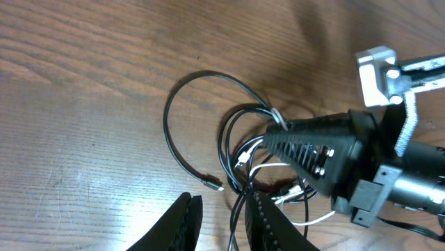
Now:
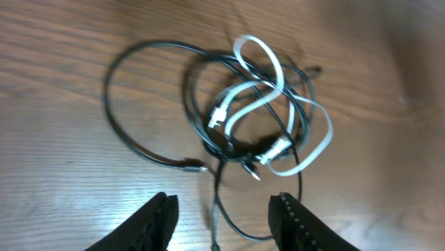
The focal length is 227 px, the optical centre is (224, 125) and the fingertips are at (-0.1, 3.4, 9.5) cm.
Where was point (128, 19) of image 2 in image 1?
[156, 25]
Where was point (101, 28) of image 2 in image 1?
[133, 32]
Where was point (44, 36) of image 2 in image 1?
[85, 36]
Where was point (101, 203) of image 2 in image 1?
[114, 185]
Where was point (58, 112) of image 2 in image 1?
[88, 100]
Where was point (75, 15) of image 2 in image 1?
[112, 20]
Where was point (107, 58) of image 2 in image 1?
[135, 58]
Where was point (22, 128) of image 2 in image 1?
[57, 111]
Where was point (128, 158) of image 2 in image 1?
[142, 147]
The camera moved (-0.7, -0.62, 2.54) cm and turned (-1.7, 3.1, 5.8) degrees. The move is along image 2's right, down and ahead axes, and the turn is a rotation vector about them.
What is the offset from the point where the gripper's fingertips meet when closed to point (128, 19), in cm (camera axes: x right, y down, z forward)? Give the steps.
Same point in image 1: (156, 25)
Lens distortion: small
Without the rotation = (156, 25) rotated by (1.7, -3.1, -5.8) degrees = (131, 23)
Parallax in y = 23 − 19 = 4 px, too small to triangulate
Depth ≈ 22.6 cm
Right of the camera ≈ -9.7 cm
Down from the camera ≈ -10.7 cm
Offset = (right, down, depth) − fingertips = (-9.7, -10.7, 22.6) − (-0.1, 3.4, 9.5) = (-9.6, -14.1, 13.1) cm
Between the fingers? no
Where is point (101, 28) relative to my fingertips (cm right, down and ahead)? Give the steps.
Same point in image 1: (133, 32)
Lens distortion: small
Without the rotation = (133, 32) rotated by (1.7, -3.1, -5.8) degrees = (107, 32)
Parallax in x = 107 − 101 = 6 px, too small to triangulate
Depth ≈ 21.8 cm
Right of the camera ≈ -12.0 cm
Down from the camera ≈ -9.5 cm
Offset = (right, down, depth) − fingertips = (-12.0, -9.5, 21.8) − (-0.1, 3.4, 9.5) = (-11.9, -12.9, 12.3) cm
Between the fingers? no
